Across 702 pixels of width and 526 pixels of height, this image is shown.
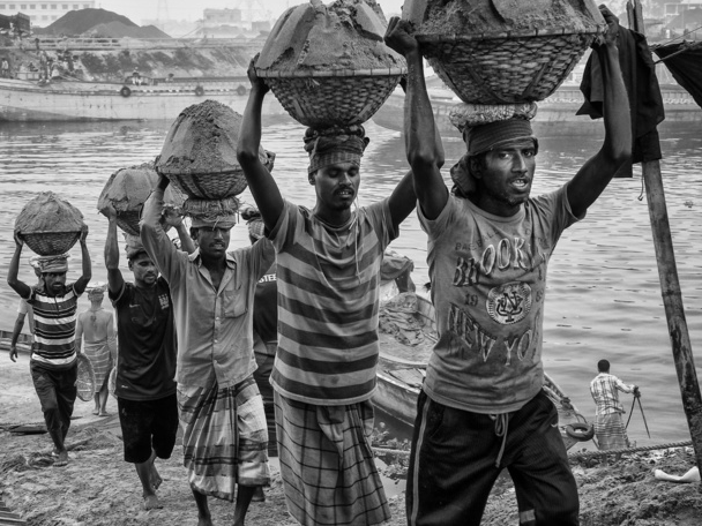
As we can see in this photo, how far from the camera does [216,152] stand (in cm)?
469

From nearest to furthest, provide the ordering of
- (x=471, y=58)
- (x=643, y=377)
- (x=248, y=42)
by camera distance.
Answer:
(x=471, y=58), (x=643, y=377), (x=248, y=42)

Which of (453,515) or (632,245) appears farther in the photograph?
(632,245)

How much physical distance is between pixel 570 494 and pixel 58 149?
49.4 metres

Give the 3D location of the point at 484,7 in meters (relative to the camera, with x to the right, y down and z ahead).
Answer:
(0.45, -0.87, 3.13)

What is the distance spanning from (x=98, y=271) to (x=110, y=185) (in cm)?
1895

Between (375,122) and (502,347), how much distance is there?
187ft

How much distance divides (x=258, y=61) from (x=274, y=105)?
65632mm

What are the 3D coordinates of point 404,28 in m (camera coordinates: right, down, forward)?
(0.18, -0.81, 3.17)

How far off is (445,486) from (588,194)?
1.21 meters

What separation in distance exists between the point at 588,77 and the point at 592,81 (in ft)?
0.12

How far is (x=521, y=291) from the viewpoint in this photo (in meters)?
3.32

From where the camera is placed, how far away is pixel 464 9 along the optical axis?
3143mm

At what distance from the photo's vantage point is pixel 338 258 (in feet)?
12.6

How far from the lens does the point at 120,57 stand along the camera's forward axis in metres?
64.9

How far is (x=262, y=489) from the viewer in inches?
230

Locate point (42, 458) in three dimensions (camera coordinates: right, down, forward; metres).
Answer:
(-2.45, 1.55, 7.09)

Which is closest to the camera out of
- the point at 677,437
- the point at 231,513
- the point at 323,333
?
the point at 323,333

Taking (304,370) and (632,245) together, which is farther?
(632,245)

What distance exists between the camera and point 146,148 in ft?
162

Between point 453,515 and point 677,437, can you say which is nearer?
point 453,515

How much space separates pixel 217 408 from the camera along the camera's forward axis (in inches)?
189

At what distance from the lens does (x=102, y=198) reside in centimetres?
582
